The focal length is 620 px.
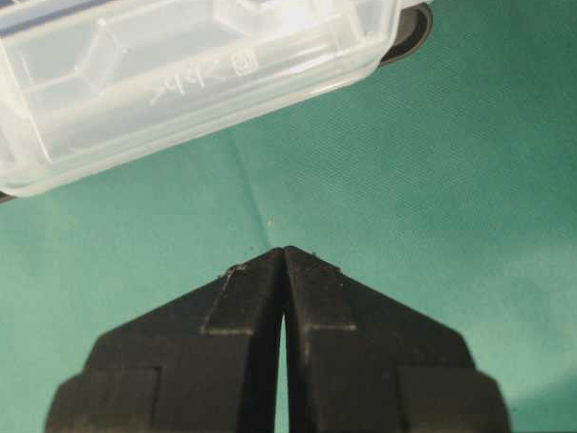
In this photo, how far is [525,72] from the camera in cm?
29.3

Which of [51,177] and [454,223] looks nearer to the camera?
[51,177]

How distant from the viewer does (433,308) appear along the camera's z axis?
0.30 m

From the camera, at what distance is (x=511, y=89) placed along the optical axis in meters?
0.29

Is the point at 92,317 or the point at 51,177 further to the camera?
the point at 92,317

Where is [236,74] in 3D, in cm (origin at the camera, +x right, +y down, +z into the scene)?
(-1.0, -2.9, 12.5)

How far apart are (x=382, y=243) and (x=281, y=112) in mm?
77

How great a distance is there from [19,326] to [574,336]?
26.1cm

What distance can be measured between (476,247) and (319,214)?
0.08 metres

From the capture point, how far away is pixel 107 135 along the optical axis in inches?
4.93

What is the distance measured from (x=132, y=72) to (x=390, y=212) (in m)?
0.19

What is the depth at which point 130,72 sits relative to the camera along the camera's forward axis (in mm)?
121

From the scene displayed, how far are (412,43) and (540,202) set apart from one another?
140mm

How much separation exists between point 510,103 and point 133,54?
0.22m

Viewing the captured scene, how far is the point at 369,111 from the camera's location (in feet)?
0.94

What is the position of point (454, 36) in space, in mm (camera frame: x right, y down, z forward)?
(76, -83, 288)

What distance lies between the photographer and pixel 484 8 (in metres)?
0.29

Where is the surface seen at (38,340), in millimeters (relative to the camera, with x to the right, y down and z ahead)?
(-111, 55, 274)

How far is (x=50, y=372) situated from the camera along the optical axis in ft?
0.90

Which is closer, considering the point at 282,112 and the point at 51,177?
the point at 51,177

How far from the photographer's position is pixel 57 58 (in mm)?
118
